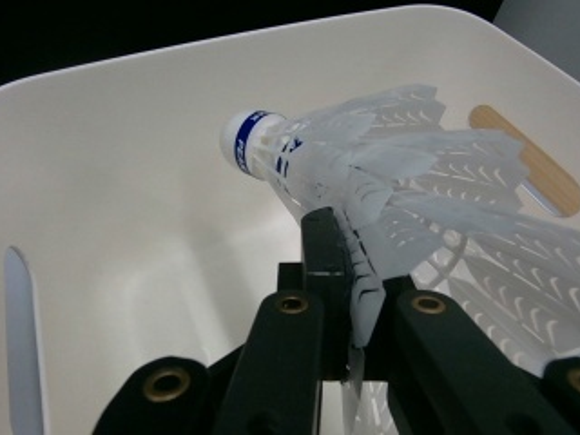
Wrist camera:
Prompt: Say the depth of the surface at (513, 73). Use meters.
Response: That's 0.205 m.

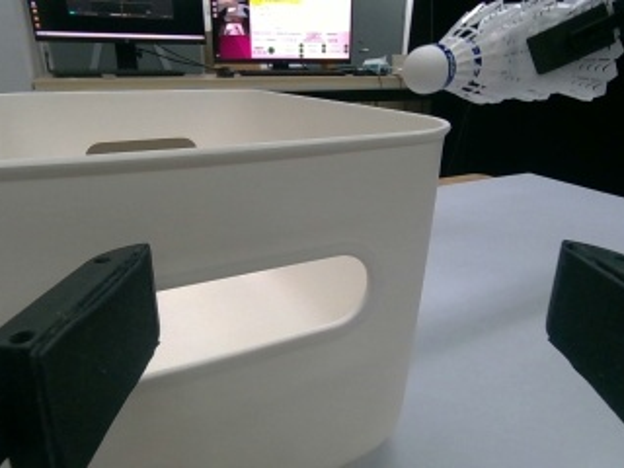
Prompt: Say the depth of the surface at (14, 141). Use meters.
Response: That's 0.277 m.

